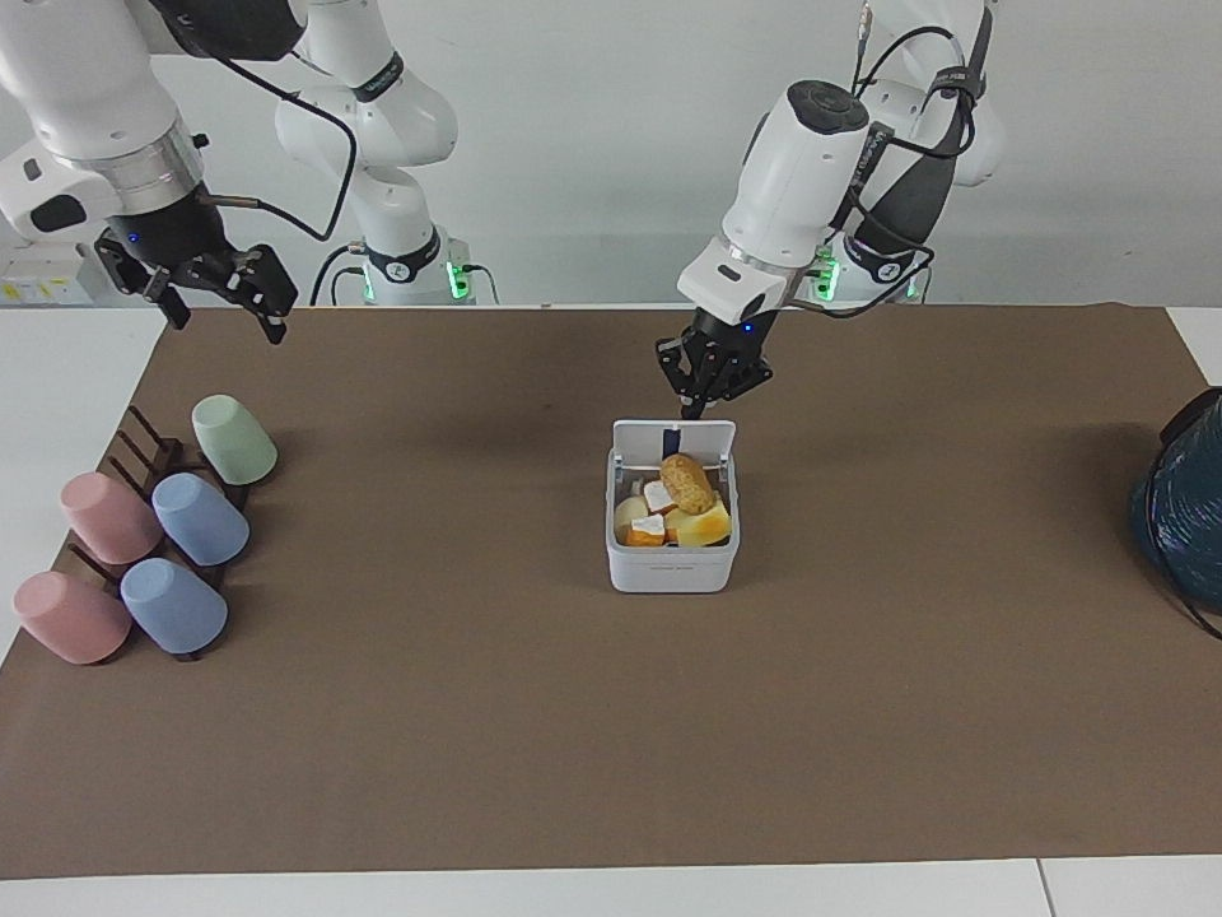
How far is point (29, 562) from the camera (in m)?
0.961
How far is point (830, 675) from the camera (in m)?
0.899
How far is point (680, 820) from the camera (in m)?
0.806
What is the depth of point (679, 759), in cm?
84.1
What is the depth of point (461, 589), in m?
0.955
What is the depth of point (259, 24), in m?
0.530
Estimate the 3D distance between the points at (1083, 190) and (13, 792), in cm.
220.9
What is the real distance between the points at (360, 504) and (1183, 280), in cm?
218.9
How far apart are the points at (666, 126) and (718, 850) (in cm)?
141.9
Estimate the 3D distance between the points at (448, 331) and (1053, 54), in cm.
134.3
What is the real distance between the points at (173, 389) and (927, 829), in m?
1.135
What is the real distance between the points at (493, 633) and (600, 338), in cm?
49.9
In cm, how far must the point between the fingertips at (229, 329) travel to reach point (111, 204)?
18.7
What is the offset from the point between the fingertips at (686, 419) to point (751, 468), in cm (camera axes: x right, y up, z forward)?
9.9, -5.6, 21.7
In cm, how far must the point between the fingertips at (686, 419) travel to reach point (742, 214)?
25.5
